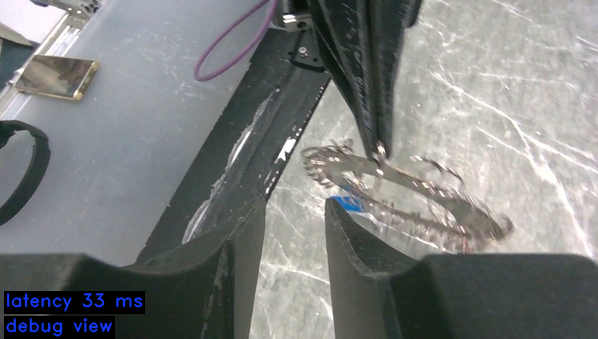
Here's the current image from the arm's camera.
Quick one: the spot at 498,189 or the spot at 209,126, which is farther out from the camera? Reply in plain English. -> Of the spot at 209,126 and the spot at 498,189, the camera is farther from the spot at 209,126.
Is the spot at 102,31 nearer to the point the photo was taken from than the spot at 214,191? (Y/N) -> N
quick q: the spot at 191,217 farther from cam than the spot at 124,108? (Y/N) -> N
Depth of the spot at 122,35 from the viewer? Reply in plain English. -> Looking through the camera, the spot at 122,35 is about 0.538 meters away.
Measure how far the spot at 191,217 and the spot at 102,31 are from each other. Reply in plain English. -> The actual distance between the spot at 191,217 and the spot at 102,31 is close to 0.427 meters.
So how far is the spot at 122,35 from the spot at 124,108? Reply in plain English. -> Going straight from the spot at 122,35 to the spot at 124,108 covers 0.163 meters.
